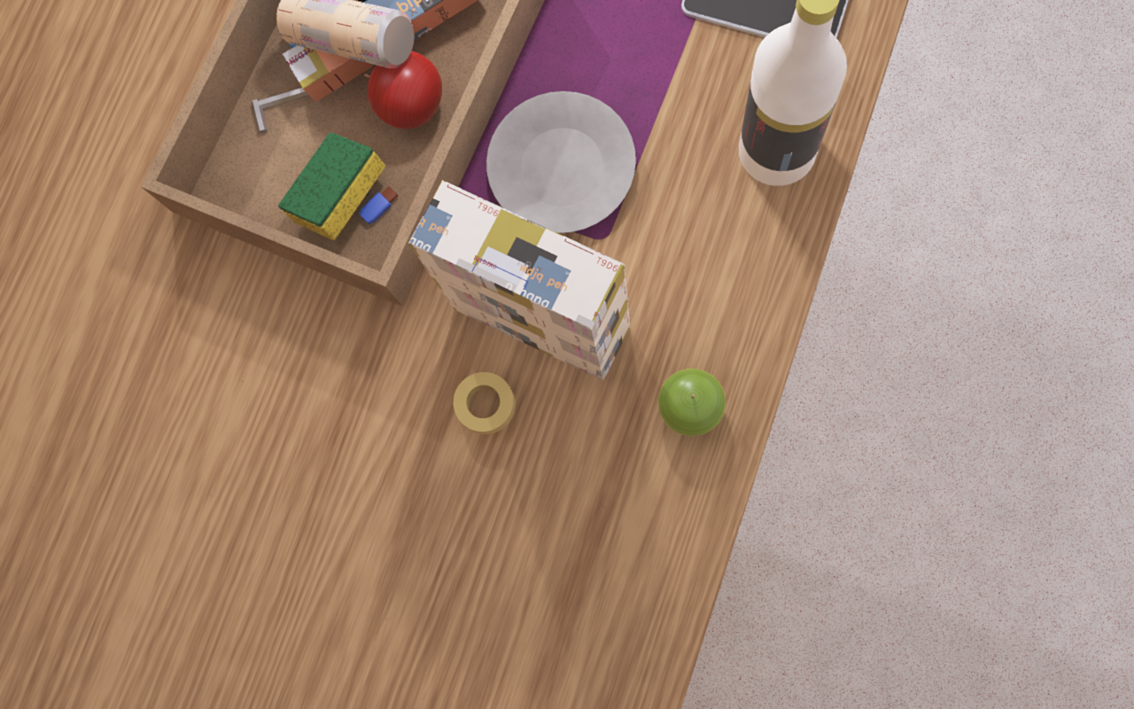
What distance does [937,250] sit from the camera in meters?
1.885

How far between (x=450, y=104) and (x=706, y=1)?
0.278m

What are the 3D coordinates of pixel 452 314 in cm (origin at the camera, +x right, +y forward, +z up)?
(-11.2, 114.6, 3.9)

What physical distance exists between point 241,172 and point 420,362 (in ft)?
0.894

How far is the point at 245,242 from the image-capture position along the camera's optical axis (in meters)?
1.176

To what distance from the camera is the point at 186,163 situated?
115.7 centimetres

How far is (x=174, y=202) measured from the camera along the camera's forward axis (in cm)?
112.0

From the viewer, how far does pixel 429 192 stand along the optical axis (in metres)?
1.093

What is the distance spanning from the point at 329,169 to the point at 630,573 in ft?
1.577

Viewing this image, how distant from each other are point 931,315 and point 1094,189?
1.109 feet

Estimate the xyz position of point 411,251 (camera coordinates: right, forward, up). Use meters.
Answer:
(-0.147, 1.110, 0.097)

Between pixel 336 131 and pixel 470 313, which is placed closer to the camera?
pixel 470 313

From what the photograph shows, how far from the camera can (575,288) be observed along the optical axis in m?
0.916

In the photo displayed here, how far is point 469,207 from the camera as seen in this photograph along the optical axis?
0.936 meters

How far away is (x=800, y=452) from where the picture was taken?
1.835 metres

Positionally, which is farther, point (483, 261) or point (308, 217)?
point (308, 217)

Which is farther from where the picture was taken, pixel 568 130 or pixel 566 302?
pixel 568 130
